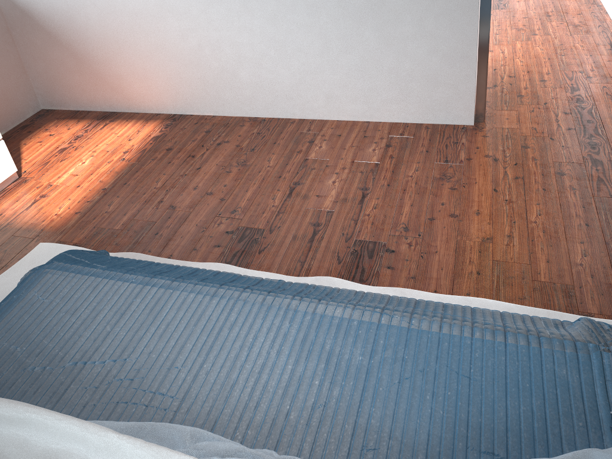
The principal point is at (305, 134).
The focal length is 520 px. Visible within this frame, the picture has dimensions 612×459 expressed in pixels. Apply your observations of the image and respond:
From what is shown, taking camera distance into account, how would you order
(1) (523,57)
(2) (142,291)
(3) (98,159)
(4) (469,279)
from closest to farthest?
(2) (142,291) → (4) (469,279) → (3) (98,159) → (1) (523,57)

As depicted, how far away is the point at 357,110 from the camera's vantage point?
302cm

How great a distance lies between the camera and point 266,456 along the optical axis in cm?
108

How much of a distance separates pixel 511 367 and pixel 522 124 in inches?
70.5

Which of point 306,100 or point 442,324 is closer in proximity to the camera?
point 442,324

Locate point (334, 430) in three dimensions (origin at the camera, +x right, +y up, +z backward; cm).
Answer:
(6, -66, -117)

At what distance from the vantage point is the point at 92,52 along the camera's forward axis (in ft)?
11.1

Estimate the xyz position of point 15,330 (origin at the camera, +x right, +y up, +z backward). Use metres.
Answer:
(-0.86, -0.58, -1.54)

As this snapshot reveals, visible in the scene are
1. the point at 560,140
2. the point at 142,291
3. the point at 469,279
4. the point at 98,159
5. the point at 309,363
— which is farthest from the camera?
the point at 98,159

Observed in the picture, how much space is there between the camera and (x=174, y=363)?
1.37 meters

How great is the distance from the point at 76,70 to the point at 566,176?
3015 millimetres

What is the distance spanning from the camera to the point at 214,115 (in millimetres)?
3343

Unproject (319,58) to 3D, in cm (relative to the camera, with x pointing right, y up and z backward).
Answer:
(8, 43, -292)

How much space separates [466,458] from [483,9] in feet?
6.69

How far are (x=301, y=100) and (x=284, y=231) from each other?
105 centimetres

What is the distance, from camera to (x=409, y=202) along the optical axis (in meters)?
2.33

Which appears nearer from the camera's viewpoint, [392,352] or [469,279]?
[392,352]

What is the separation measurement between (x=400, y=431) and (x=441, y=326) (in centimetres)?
31

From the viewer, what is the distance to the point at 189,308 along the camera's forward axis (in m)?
1.53

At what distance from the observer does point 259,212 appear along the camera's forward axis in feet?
7.87

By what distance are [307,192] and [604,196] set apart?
4.22 feet

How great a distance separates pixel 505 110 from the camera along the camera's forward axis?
9.67 feet

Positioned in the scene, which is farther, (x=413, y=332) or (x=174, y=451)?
(x=413, y=332)
